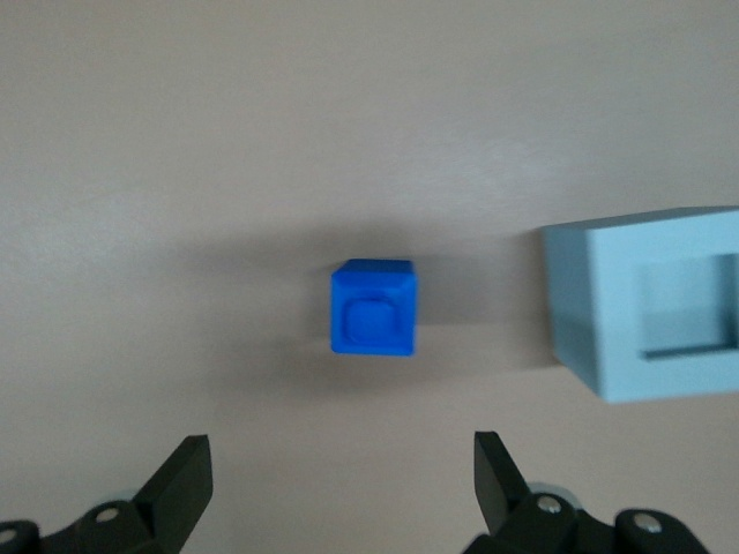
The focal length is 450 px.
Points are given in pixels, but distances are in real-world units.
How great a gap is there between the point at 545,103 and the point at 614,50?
0.052 metres

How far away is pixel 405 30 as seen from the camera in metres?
0.283

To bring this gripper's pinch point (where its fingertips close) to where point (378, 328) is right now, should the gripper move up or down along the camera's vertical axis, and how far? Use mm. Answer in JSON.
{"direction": "up", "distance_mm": 27}

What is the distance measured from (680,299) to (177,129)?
1.051 ft

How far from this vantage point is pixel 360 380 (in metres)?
0.313

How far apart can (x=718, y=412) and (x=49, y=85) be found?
0.508m

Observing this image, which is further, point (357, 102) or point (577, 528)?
point (357, 102)

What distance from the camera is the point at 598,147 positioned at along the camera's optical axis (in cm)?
28.4

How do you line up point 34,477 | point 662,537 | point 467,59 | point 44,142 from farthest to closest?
point 34,477
point 44,142
point 467,59
point 662,537

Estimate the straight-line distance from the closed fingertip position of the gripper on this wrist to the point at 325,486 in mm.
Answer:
198

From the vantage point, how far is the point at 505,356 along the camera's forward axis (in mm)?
304

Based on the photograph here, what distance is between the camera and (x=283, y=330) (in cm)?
31.2

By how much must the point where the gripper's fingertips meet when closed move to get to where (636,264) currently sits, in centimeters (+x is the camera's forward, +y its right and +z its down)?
(6.1, 13.8, -6.0)

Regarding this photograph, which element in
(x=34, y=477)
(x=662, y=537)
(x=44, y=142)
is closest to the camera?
(x=662, y=537)

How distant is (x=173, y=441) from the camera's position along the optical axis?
327 millimetres

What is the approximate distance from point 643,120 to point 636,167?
0.030 meters

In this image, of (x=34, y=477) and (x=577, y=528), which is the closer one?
(x=577, y=528)

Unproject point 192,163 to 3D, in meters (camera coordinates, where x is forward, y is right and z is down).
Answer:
(0.301, -0.124, -0.078)

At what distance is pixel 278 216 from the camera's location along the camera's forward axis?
30.2 centimetres

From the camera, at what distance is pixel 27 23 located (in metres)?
0.297

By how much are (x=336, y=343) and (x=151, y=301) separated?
0.158m

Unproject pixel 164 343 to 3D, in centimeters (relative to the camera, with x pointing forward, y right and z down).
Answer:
(31.8, -15.1, 4.7)

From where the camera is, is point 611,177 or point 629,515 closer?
point 629,515

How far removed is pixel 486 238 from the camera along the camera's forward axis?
11.63 inches

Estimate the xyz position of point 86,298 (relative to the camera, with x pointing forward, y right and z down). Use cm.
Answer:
(31.8, -20.8, 1.5)

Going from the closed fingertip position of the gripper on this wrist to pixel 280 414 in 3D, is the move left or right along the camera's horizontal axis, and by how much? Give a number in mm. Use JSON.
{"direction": "left", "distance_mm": 58}

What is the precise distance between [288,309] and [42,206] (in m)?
0.190
